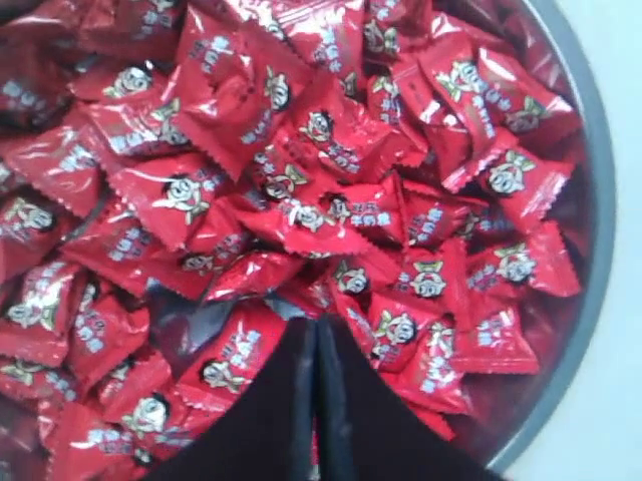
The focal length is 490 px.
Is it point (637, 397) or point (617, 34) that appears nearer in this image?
point (617, 34)

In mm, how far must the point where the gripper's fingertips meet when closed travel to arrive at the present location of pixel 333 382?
35

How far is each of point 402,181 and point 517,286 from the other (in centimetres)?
5.4

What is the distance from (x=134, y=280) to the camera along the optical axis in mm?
180

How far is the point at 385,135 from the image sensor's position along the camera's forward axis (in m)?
0.170

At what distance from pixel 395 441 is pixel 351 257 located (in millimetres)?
114

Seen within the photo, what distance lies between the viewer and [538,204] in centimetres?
16.9

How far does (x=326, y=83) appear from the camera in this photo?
17.1 centimetres

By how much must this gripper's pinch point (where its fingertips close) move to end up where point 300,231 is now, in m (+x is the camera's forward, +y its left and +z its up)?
(0.044, 0.006, 0.028)

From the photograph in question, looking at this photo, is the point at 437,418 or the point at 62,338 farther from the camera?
the point at 437,418

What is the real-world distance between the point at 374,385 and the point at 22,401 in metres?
0.142

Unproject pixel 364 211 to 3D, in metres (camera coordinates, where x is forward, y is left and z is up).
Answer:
(0.176, -0.016, 0.003)

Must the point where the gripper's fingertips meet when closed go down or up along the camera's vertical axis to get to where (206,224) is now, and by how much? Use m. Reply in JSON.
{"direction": "up", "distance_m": 0.030}

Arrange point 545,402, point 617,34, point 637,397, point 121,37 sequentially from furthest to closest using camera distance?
1. point 637,397
2. point 617,34
3. point 545,402
4. point 121,37

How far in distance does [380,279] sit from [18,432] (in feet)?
0.447

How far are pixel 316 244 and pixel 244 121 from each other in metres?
0.046

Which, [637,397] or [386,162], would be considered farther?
[637,397]

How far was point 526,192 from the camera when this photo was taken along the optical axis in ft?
0.557

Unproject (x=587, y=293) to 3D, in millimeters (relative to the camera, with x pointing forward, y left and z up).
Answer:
(171, -91, -25)

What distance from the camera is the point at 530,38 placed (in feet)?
0.533

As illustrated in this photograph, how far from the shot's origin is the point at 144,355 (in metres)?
0.181

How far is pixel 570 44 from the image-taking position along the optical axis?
0.518 ft

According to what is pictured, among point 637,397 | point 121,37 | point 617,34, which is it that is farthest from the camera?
point 637,397

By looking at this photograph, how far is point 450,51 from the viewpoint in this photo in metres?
0.165

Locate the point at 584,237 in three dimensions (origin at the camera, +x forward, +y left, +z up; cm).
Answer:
(17.2, -9.1, -0.6)

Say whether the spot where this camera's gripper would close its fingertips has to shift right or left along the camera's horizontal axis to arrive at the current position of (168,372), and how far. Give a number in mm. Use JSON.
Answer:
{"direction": "left", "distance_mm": 52}

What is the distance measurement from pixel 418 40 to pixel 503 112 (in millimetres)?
37
